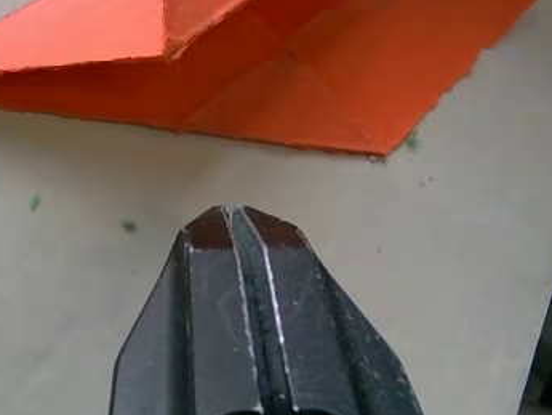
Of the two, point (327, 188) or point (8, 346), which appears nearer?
point (8, 346)

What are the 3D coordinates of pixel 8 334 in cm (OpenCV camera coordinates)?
(-4.2, 2.0, 9.6)

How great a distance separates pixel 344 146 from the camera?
0.132 metres

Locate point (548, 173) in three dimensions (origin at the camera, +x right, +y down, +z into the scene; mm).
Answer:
(60, -8, 150)

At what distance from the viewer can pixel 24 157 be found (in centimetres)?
10.6

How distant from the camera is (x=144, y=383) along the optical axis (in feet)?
0.201

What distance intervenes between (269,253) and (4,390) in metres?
0.052

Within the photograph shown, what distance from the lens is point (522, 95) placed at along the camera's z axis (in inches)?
6.21

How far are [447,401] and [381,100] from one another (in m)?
0.063

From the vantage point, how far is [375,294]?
0.123 meters

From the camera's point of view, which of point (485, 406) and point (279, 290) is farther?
point (485, 406)

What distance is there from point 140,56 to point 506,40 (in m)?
0.100

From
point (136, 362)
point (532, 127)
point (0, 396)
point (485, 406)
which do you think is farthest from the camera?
point (532, 127)

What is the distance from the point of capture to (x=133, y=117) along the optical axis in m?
0.114

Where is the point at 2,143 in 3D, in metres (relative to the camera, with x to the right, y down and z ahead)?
(-0.049, -0.011, 0.107)

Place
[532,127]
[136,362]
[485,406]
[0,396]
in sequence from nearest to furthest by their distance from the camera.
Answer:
[136,362], [0,396], [485,406], [532,127]

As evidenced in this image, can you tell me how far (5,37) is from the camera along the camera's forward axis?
0.113 metres

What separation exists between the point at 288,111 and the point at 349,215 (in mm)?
24

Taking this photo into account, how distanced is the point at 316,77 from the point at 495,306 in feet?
0.192

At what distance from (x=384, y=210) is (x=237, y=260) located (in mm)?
65

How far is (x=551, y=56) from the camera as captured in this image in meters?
0.167

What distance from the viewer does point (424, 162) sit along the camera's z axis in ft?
0.458

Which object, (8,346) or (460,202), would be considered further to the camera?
(460,202)
